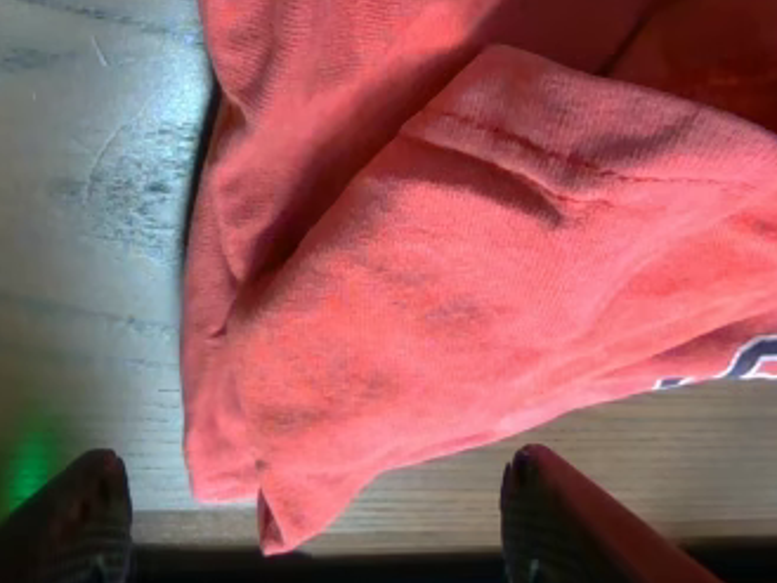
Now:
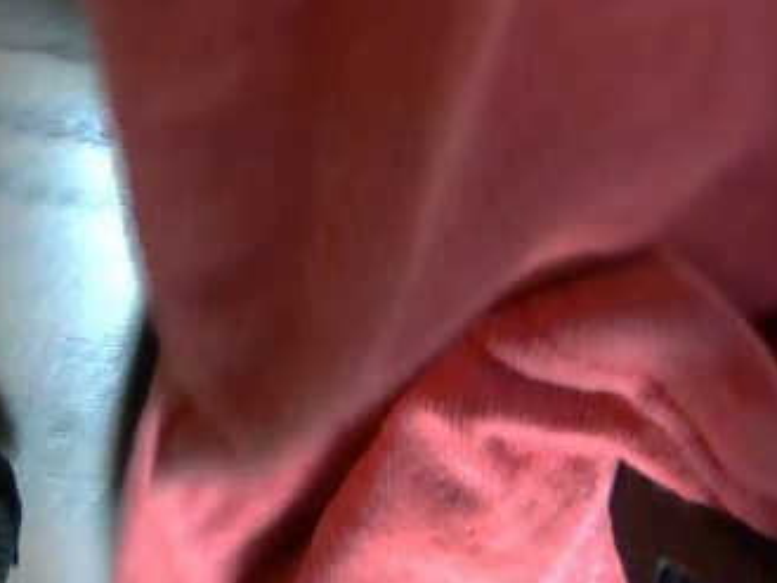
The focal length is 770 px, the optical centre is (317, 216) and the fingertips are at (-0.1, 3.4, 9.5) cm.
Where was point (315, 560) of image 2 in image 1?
[294, 264]
